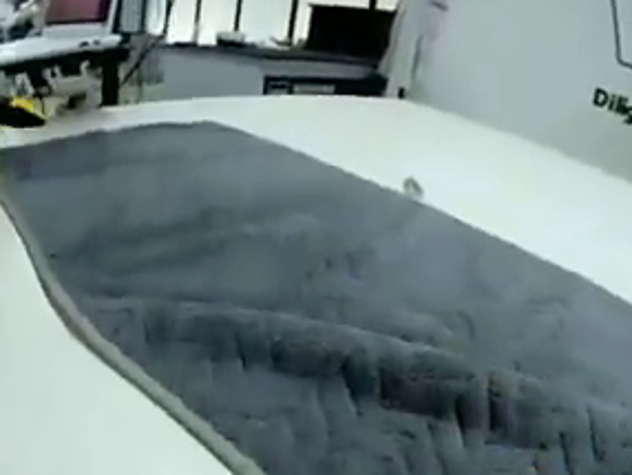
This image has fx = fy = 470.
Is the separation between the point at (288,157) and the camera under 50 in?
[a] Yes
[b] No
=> [a] Yes
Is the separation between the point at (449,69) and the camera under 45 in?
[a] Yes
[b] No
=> [b] No
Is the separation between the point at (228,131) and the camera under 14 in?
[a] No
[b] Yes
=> [a] No
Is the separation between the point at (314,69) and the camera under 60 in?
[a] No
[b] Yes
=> [a] No
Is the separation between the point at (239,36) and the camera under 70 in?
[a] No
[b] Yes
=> [a] No
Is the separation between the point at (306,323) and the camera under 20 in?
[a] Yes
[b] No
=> [a] Yes
